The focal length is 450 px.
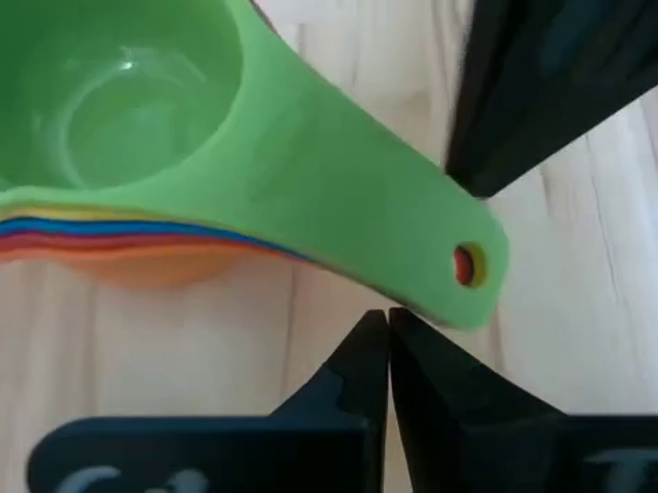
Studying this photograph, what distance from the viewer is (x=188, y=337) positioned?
0.144 metres

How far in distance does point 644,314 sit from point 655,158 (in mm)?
73

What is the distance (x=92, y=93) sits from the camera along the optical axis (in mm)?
133

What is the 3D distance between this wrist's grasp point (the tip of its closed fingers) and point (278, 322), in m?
0.050

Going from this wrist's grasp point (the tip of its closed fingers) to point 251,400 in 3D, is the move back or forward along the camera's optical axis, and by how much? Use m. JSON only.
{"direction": "forward", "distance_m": 0.031}

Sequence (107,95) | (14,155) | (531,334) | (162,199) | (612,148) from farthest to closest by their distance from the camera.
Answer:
(612,148), (531,334), (107,95), (14,155), (162,199)

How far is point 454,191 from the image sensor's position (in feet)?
0.348

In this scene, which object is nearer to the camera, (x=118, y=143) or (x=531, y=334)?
(x=118, y=143)

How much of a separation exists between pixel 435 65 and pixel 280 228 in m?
0.136

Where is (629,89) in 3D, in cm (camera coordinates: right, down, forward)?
(6.2, -3.2, 8.9)

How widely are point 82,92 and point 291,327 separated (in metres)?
0.095

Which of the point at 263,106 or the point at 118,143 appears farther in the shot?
the point at 118,143

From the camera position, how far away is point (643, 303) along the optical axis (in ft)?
0.539

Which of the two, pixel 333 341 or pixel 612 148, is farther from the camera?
pixel 612 148

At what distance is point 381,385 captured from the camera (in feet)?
0.221

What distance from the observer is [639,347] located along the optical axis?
158 mm

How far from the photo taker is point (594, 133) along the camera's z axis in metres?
0.188

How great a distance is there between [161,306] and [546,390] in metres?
0.134

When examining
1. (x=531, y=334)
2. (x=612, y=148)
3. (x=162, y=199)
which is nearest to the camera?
(x=162, y=199)

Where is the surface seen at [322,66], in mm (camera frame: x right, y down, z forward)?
(-2, -74, 184)

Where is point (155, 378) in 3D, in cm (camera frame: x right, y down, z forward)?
(-5.4, 4.1, 13.9)

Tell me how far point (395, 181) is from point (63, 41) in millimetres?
100

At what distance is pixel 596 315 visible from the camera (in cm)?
16.1

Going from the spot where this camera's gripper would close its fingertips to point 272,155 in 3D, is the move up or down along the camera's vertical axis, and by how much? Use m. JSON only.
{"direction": "up", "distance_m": 0.039}

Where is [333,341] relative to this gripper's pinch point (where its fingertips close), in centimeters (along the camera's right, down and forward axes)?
(-1.2, 1.2, 3.9)

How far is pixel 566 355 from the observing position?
154mm

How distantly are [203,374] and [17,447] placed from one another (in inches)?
2.14
